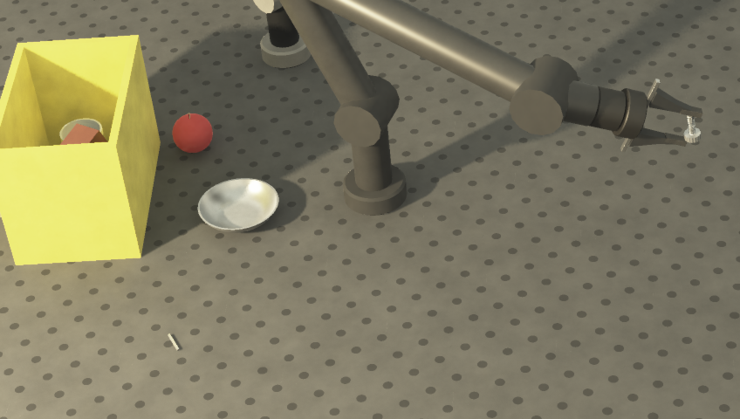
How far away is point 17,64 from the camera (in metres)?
2.66

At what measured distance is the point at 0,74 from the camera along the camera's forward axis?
9.966ft

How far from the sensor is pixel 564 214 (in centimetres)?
259.8

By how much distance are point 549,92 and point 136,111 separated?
2.372 ft

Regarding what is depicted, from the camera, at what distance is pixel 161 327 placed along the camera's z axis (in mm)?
2473

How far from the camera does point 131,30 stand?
311.5 cm

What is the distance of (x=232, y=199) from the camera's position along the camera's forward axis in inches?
105.71

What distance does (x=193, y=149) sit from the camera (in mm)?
2775

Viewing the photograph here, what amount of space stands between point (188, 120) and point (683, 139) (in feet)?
2.80

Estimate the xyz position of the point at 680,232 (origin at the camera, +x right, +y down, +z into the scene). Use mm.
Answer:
(477, 36, 2542)

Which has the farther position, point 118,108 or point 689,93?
point 689,93

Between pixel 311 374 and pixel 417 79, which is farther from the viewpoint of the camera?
pixel 417 79

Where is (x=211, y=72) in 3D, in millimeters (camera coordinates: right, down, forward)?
(-286, -248, 2987)

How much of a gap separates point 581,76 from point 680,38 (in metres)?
0.21

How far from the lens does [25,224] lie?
8.400ft

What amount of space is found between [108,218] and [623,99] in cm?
81.2

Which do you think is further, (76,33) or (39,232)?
(76,33)
